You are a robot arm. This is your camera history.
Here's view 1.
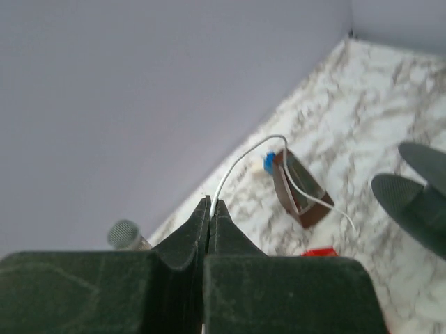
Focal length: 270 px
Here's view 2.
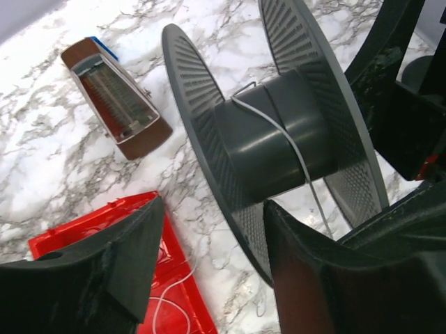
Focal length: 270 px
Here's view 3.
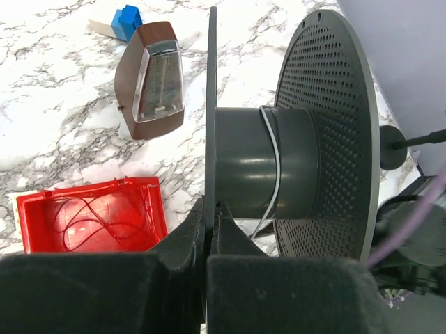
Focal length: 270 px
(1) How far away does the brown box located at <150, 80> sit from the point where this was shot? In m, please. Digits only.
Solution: 0.325
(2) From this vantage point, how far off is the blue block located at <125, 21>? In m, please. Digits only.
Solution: 0.418
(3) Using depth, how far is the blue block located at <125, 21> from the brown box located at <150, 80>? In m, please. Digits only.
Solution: 0.167
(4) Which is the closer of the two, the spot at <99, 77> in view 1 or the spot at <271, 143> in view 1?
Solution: spot at <99, 77> in view 1
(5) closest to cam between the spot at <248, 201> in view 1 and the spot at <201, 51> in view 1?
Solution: spot at <201, 51> in view 1
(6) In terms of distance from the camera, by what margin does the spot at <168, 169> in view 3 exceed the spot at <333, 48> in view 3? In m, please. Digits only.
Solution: 0.333
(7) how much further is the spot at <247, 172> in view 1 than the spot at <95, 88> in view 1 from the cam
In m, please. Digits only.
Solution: 0.262
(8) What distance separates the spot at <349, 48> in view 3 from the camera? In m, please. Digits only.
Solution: 0.129
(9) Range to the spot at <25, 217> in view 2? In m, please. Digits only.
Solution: 0.444
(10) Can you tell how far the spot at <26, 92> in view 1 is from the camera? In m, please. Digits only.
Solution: 0.457
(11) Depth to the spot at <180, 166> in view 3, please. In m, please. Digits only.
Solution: 0.484
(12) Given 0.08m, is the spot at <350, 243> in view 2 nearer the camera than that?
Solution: no
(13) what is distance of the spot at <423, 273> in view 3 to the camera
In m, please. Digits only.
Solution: 0.294
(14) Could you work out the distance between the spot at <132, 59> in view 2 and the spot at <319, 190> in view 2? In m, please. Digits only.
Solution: 0.414
